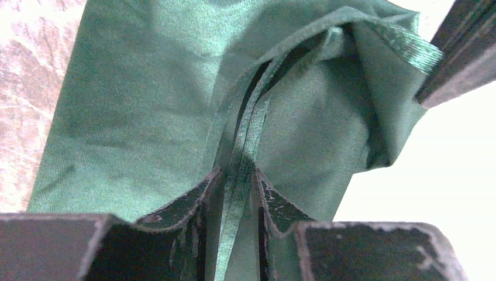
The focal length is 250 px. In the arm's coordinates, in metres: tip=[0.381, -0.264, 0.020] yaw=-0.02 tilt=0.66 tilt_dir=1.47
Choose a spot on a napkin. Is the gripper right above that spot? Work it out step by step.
Napkin: pixel (176, 99)
Going straight down, the gripper lands at: (237, 171)
Offset right in the picture ≈ -0.034 m
Offset up in the picture ≈ 0.042 m
Picture right, in the arm's axes = (cos(yaw), sin(yaw)) = (cos(-0.02), sin(-0.02)) = (1.000, -0.020)
Picture up, in the arm's axes = (-sin(yaw), cos(yaw)) = (0.020, 1.000)
Move = offset right × picture right + offset up × picture up = -0.034 × (1.000, -0.020) + 0.042 × (0.020, 1.000) = (-0.033, 0.043) m
Goal = tip + move = (0.381, -0.264) + (-0.033, 0.043) = (0.348, -0.221) m
Length of the move = √((-0.033)² + 0.043²) = 0.054 m
Lined up (within 0.02 m)? 0.054 ≥ 0.02, so no
